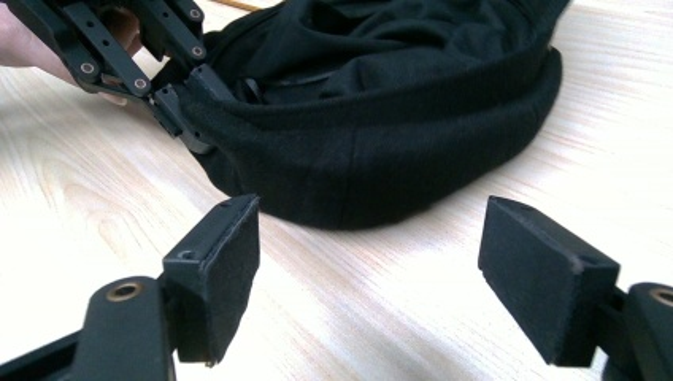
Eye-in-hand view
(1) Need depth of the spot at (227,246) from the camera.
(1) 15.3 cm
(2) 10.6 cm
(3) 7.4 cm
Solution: 3
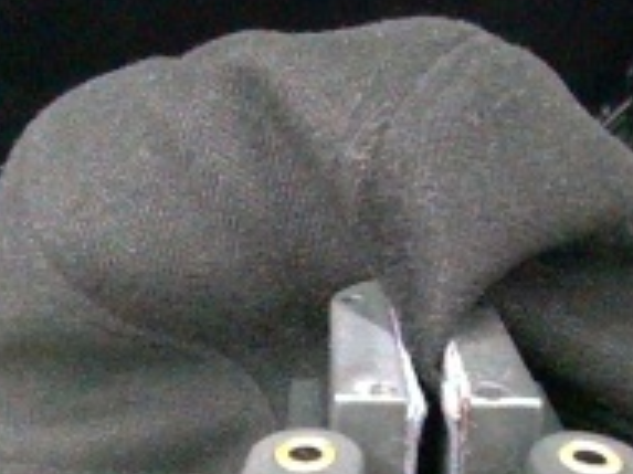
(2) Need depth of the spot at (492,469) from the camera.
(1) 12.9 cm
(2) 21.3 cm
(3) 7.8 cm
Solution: 3
